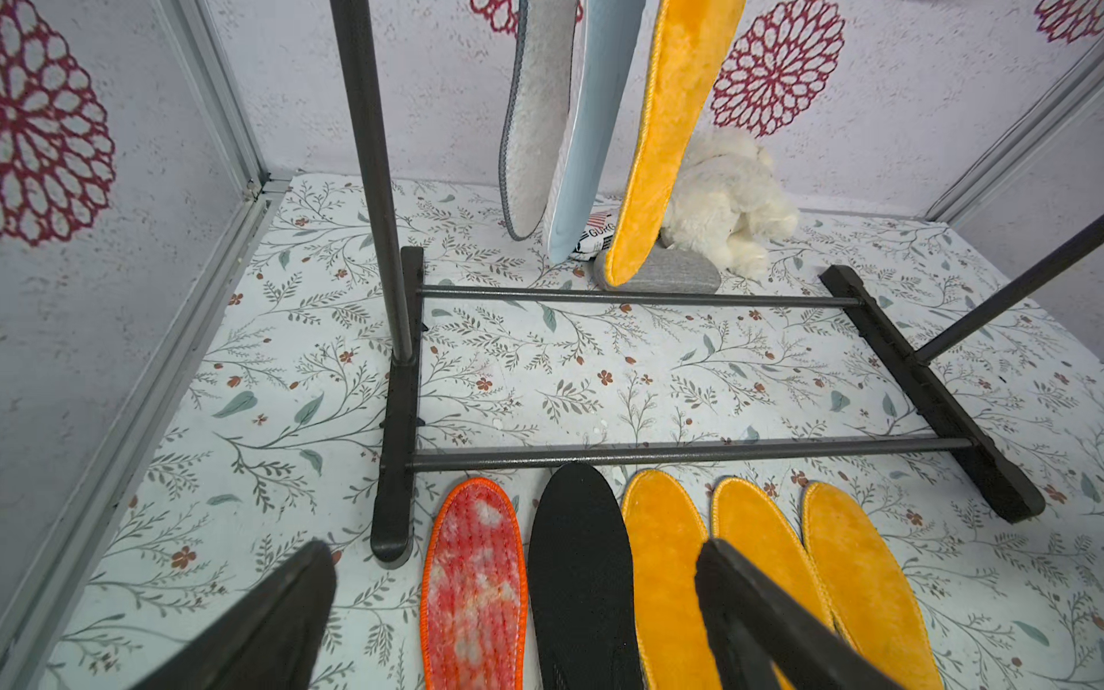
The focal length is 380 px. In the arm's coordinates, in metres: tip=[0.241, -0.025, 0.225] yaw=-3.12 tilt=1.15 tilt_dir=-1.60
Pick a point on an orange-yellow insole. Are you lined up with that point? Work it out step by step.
Orange-yellow insole: pixel (871, 600)
Where the gripper would land if lowered vertically: (491, 632)
Error right in the image ≈ 0.293 m
Error up in the image ≈ 0.021 m
Image right, in the arm's axes = (cos(yaw), sin(yaw)) = (cos(-3.12), sin(-3.12)) = (-1.000, -0.022)
Image up, in the arm's axes = (-sin(yaw), cos(yaw)) = (0.022, -1.000)
Move = error right × image right + error up × image up = 0.293 × (-1.000, -0.022) + 0.021 × (0.022, -1.000) = (-0.293, -0.027) m
Goal = tip + move = (0.241, -0.025) + (-0.293, -0.027) = (-0.052, -0.052) m
Distance to move = √((-0.293)² + (-0.027)²) = 0.294 m
Lined up (within 0.02 m)? 0.294 ≥ 0.02, so no
